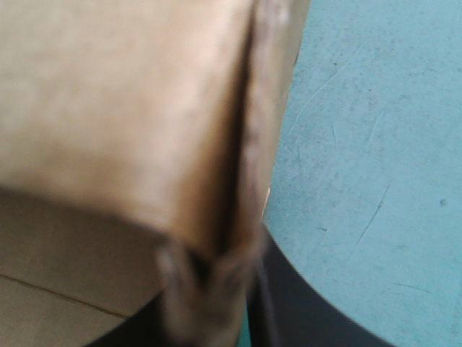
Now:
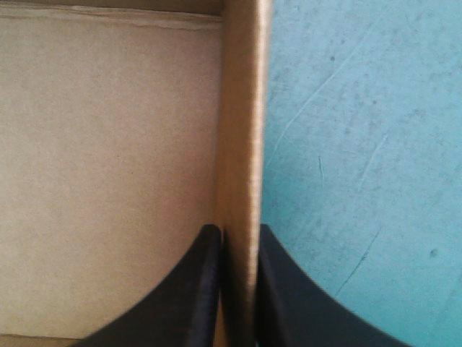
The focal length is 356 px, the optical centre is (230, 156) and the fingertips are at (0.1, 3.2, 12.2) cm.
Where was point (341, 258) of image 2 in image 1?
[360, 206]
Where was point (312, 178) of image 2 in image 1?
[327, 141]
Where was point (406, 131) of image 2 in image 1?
[398, 109]
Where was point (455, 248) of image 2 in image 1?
[461, 198]
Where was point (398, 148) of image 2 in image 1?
[394, 120]
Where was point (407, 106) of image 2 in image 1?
[395, 93]
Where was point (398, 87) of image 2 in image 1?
[386, 81]
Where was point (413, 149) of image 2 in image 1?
[406, 121]
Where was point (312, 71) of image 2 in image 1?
[322, 71]
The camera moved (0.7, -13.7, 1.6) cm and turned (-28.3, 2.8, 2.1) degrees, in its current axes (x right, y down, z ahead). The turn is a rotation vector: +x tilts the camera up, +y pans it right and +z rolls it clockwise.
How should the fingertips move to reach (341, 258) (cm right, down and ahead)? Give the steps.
In image 1: (360, 206)
Lens distortion: small
Corrected for the turn = (360, 206) rotated by (28.3, -2.8, -2.1) degrees = (346, 20)
Disparity in y = 20 - 258 = -238 px
Pixels from centre = 20 - 156 = -136 px
Depth = (focal length * move down - pixels from centre * move ahead) / disparity = (356 * (-13.7) - (-136) * 1.6) / (-238) = (-4877.2 - (-217.6)) / (-238) = -4659.6 / (-238) = 19.6 cm
Right of the camera = (x - centre x) * depth / focal length = (341 - 230) * 19.6 / 356 = 6.1 cm
Down from the camera = (y - centre y) * depth / focal length = (258 - 156) * 19.6 / 356 = 5.6 cm
From the fingertips = (right, down, depth) - fingertips = (6.1, 5.6, 19.6) - (0.1, 3.2, 12.2) = (6.0, 2.4, 7.4) cm
Would the fingertips close on that exact spot? no
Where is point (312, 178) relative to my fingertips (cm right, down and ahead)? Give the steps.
In image 1: (327, 141)
Lens distortion: small
Corrected for the turn = (327, 141) rotated by (28.3, -2.8, -2.1) degrees = (318, -58)
Disparity in y = -58 - 178 = -236 px
Pixels from centre = -58 - 156 = -214 px
Depth = (focal length * move down - pixels from centre * move ahead) / disparity = (356 * (-13.7) - (-214) * 1.6) / (-236) = (-4877.2 - (-342.4)) / (-236) = -4534.8 / (-236) = 19.2 cm
Right of the camera = (x - centre x) * depth / focal length = (312 - 230) * 19.2 / 356 = 4.4 cm
Down from the camera = (y - centre y) * depth / focal length = (178 - 156) * 19.2 / 356 = 1.2 cm
From the fingertips = (right, down, depth) - fingertips = (4.4, 1.2, 19.2) - (0.1, 3.2, 12.2) = (4.3, -2.0, 7.0) cm
Would the fingertips close on that exact spot? no
